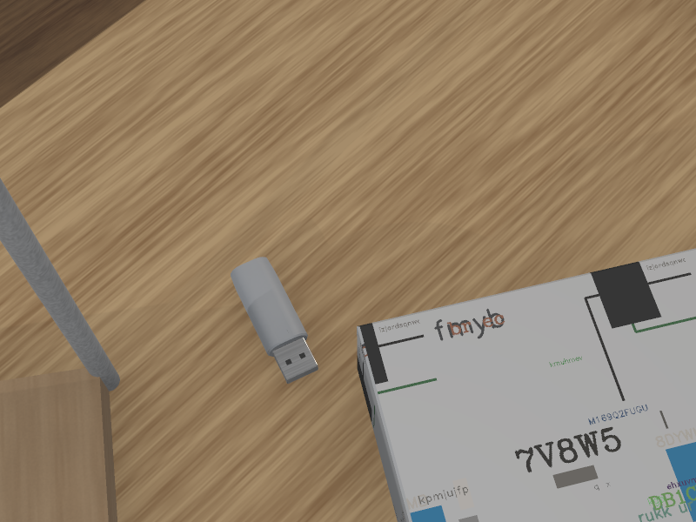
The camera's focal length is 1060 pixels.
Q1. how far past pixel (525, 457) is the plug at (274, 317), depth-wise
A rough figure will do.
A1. about 0.05 m

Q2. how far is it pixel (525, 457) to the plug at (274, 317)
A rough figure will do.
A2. about 0.10 m

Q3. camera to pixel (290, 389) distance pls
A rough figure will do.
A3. about 0.37 m

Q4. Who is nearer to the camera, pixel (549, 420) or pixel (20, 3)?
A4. pixel (549, 420)

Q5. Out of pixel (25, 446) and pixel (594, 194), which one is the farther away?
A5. pixel (594, 194)

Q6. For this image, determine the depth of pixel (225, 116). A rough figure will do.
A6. about 0.42 m

